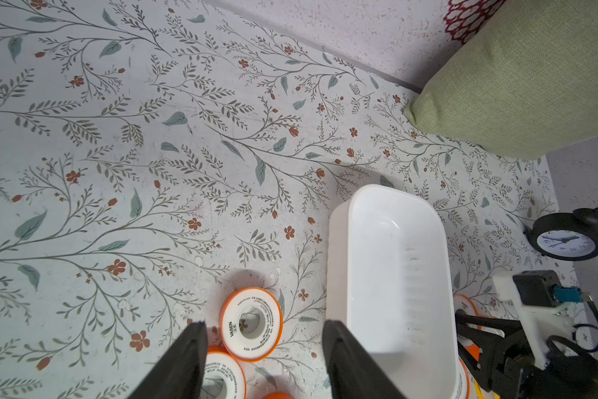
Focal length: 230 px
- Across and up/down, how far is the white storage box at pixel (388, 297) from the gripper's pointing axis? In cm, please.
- 17 centimetres right, then 18 centimetres down
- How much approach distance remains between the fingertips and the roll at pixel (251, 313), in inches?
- 5 inches
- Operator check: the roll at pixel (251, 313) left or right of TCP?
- left
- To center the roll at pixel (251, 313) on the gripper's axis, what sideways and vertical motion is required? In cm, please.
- 2 centimetres left, then 15 centimetres down
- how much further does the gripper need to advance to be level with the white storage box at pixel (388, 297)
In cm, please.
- 18 centimetres
